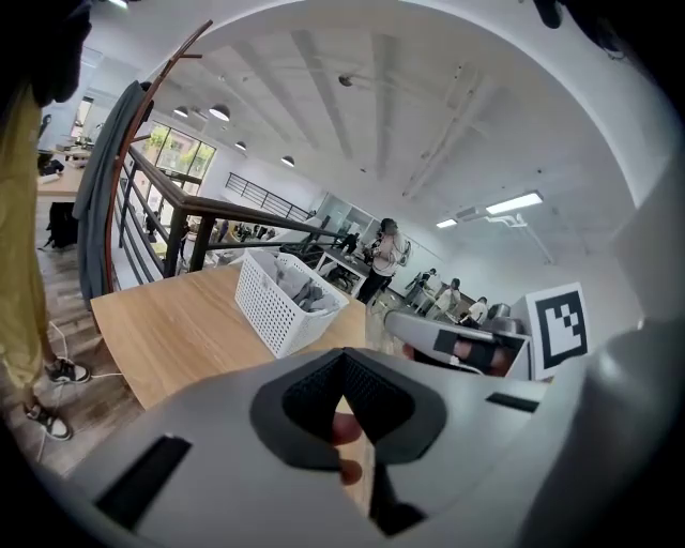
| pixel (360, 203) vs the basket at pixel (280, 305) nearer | the basket at pixel (280, 305) |
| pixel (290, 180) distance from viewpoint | 19.4 ft |
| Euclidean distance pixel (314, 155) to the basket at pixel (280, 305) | 22.5 ft |
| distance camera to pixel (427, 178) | 12.2 ft |
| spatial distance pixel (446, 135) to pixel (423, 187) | 8.7 ft |
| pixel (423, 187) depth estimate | 14.3 ft |
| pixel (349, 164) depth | 17.9 ft |
